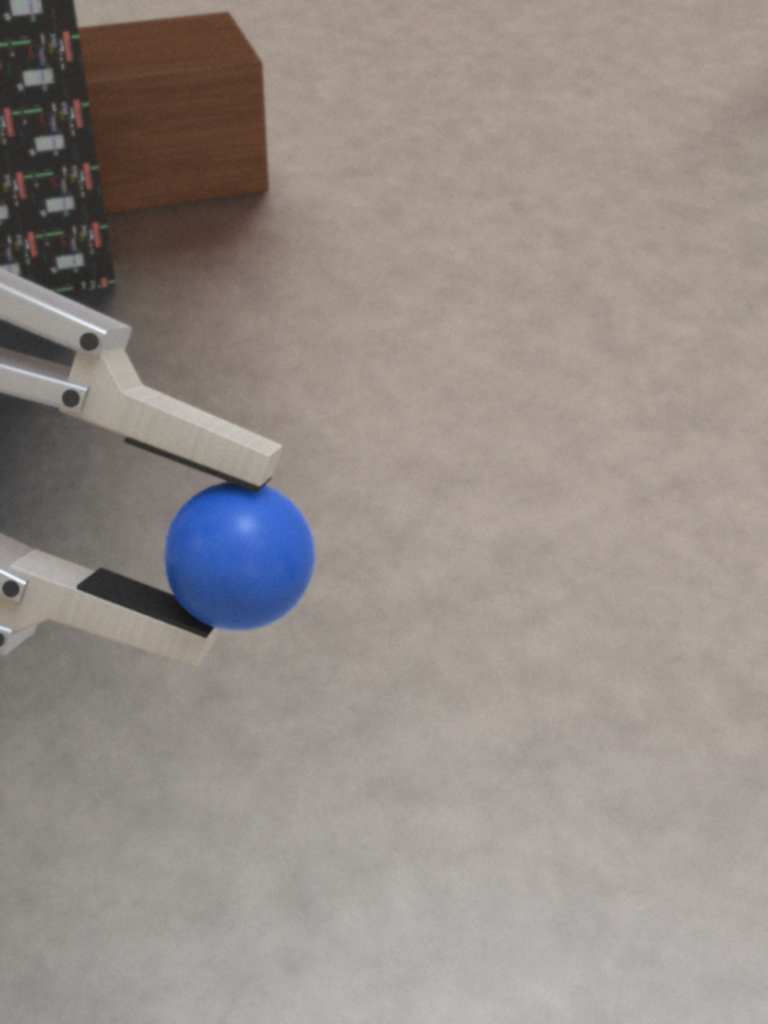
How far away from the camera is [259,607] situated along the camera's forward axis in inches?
12.61

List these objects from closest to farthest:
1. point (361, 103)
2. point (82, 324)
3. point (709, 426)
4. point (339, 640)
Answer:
point (82, 324) < point (339, 640) < point (709, 426) < point (361, 103)

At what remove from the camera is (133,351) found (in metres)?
1.921

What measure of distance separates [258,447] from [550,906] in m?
1.003

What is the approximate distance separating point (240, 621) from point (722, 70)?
273.9cm

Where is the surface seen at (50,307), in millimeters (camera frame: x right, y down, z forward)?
(-83, -51, 315)

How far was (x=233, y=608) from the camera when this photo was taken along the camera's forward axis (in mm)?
319

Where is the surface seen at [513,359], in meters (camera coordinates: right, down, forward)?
(0.196, -0.231, 1.917)

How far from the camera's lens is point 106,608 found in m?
0.330

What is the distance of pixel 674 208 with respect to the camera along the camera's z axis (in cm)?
228.3

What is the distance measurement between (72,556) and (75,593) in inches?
50.77

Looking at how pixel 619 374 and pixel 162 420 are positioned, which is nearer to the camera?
pixel 162 420

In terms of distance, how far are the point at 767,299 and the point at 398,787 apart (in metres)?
1.142

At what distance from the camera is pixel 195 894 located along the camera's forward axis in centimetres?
122.7

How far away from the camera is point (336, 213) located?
7.392 ft

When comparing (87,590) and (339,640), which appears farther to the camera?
(339,640)

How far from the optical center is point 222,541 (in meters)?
0.315
